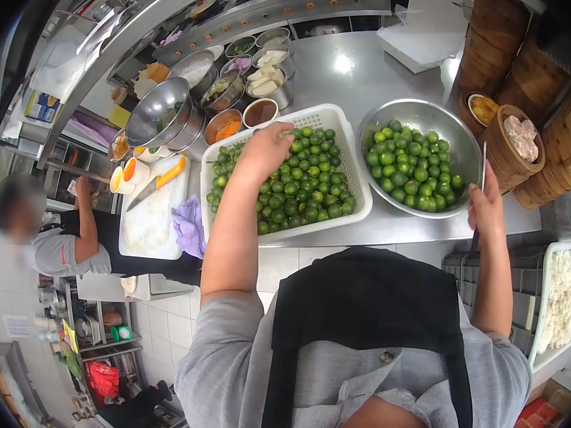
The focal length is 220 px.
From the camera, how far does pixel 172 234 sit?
606 mm

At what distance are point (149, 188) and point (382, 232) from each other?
76.1 cm

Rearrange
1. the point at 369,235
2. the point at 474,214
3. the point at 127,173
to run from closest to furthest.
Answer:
the point at 474,214 → the point at 369,235 → the point at 127,173

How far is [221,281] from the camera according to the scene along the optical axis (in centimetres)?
32.2

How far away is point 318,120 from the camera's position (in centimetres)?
46.7

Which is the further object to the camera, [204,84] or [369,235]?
[204,84]

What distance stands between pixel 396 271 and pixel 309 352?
14.9cm

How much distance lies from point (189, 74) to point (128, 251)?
2.165 feet

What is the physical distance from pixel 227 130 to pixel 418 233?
56.0 cm

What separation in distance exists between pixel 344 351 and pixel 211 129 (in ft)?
2.03

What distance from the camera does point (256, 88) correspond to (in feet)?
1.73

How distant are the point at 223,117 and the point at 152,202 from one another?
0.38 metres

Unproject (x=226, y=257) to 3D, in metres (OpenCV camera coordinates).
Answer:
(-0.088, 0.064, 0.315)

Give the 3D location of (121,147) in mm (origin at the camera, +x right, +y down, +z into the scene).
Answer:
(-686, -285, 700)

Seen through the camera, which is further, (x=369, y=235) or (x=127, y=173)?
(x=127, y=173)

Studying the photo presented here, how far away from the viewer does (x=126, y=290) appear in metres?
1.21

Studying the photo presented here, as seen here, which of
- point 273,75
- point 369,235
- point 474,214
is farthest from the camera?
point 273,75

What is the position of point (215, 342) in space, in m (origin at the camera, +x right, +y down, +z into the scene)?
(-0.074, 0.134, 0.194)

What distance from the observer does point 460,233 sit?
37.4cm

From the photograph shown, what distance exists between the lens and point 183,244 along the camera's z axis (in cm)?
58.4

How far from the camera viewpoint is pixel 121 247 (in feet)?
2.32

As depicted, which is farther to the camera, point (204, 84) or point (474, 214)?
point (204, 84)

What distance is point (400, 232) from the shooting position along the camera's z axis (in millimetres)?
428
